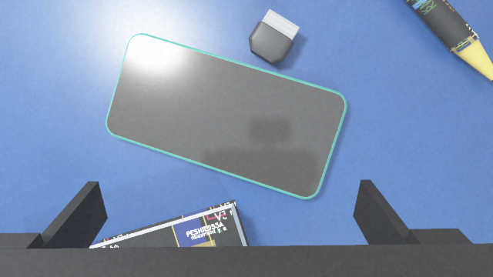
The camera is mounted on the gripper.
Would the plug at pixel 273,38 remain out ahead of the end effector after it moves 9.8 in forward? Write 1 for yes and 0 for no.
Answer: 0
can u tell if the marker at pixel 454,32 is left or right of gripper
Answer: right
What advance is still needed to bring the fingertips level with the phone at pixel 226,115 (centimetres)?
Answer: 9.2 cm
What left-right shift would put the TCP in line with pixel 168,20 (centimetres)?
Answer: left by 4.8 cm
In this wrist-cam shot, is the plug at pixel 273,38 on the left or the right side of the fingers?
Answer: right
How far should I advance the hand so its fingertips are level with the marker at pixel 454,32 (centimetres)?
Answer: 9.3 cm
